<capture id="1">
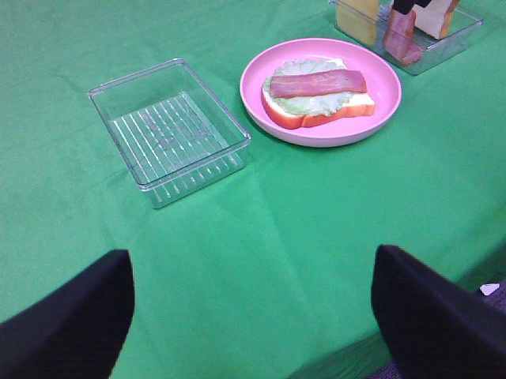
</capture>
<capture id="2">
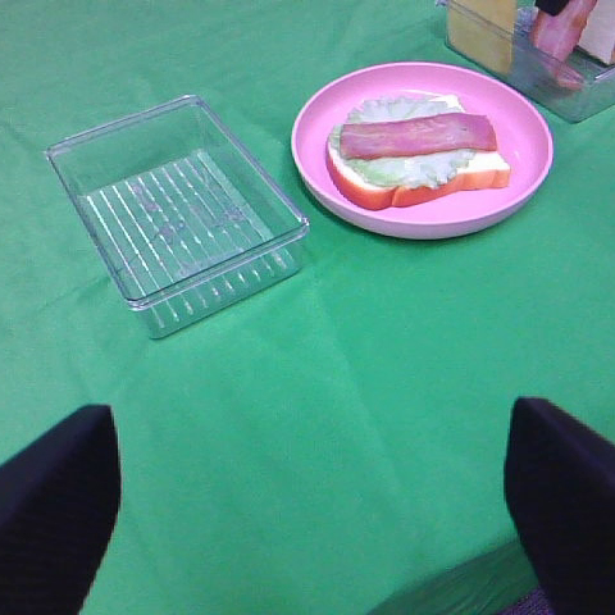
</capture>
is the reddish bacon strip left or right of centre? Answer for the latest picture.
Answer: right
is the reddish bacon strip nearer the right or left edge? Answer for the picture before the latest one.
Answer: right
